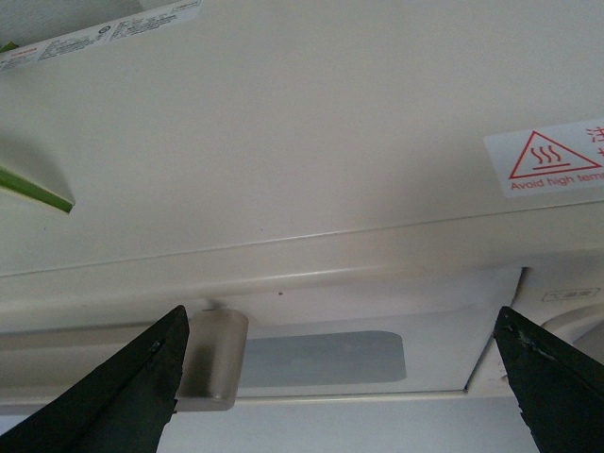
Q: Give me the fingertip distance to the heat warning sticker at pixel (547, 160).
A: It measures 6.8 cm.
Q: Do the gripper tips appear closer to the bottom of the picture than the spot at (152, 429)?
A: No.
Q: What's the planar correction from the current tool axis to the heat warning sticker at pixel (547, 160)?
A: Go 5.4 cm right and 3.8 cm up.
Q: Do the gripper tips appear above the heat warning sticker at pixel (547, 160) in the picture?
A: No.
